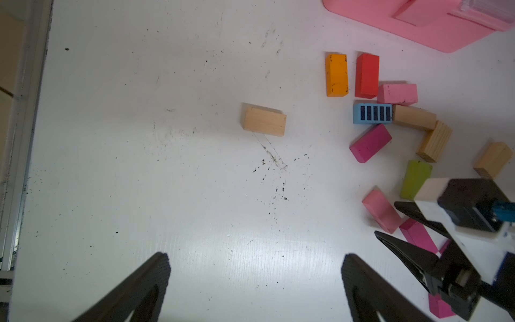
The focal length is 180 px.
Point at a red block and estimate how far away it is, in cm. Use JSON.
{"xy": [367, 64], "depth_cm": 27.7}
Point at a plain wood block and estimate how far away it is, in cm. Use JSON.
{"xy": [267, 122], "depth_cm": 25.6}
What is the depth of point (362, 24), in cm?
29.2
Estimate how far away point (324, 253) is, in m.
0.27
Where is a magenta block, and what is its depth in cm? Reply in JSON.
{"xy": [376, 139], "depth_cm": 27.4}
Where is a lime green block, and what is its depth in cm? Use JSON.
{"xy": [419, 169], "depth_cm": 28.4}
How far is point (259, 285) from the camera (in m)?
0.26
